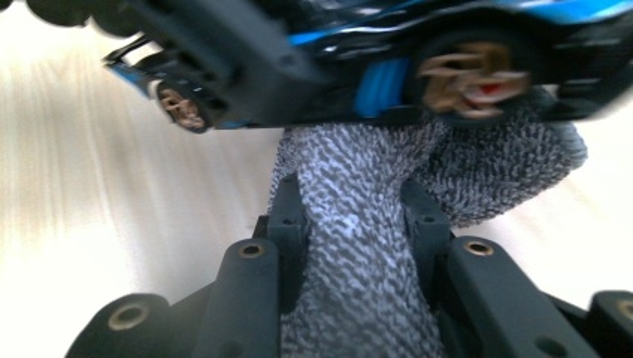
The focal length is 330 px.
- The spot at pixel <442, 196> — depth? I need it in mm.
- Maybe 107 mm.
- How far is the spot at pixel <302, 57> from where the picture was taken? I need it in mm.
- Depth: 71 mm.
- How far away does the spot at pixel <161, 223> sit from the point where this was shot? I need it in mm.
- I'd estimate 164 mm.
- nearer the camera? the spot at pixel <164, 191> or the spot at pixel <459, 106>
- The spot at pixel <459, 106> is the nearer one.
